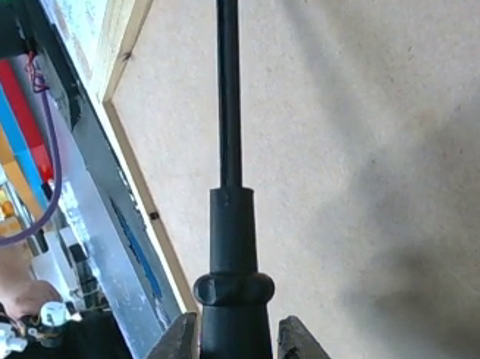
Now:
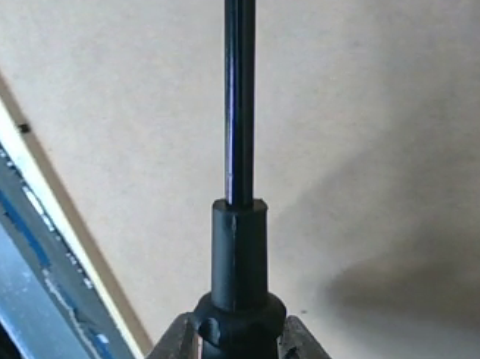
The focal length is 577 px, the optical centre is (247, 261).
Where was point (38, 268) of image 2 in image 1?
[151, 297]
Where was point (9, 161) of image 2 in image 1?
[137, 206]
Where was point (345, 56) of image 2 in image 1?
[374, 235]
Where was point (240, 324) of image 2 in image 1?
moved
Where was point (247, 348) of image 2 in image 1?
moved
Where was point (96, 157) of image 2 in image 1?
[198, 233]
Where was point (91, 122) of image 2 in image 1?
[197, 207]
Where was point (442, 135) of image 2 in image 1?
[441, 318]
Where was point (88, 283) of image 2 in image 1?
hidden
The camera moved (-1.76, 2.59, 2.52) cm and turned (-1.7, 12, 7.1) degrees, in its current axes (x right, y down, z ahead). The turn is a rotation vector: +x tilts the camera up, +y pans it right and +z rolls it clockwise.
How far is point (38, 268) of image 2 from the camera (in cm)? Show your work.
In image 1: (151, 297)
Lens distortion: small
Without the rotation = (151, 297) rotated by (1.7, -12, -7.1) degrees = (26, 301)
Shift in y = 301 − 268 = 33 px
Pixels from centre = 301 − 261 = 40 px
Depth = (focal length × move down − pixels from centre × move ahead) ÷ shift = (577 × 2.59 − 40 × 2.52) ÷ 33 = (1494.43 − 100.8) ÷ 33 = 1393.63 ÷ 33 = 42.2 cm
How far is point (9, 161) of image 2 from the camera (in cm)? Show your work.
In image 1: (137, 206)
Lens distortion: small
Without the rotation = (137, 206) rotated by (1.7, -12, -7.1) degrees = (-3, 207)
Shift in y = 207 − 161 = 46 px
Pixels from centre = 207 − 261 = -54 px
Depth = (focal length × move down − pixels from centre × move ahead) ÷ shift = (577 × 2.59 − (-54) × 2.52) ÷ 46 = (1494.43 − (-136.08)) ÷ 46 = 1630.51 ÷ 46 = 35.4 cm
